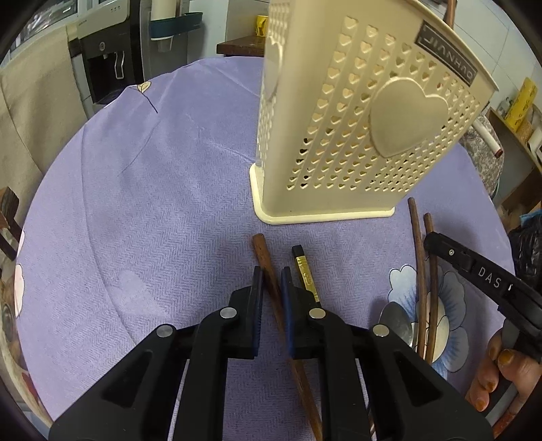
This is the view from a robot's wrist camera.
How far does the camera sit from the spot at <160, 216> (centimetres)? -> Somewhere near 13.8 centimetres.
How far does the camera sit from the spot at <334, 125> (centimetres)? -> Somewhere near 8.2 centimetres.
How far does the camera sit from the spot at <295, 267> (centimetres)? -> Somewhere near 13.6 centimetres.
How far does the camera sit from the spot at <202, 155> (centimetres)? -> Somewhere near 17.6 centimetres.
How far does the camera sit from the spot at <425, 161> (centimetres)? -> Somewhere near 11.1 centimetres.
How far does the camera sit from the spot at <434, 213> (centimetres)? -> Somewhere near 18.6 centimetres.
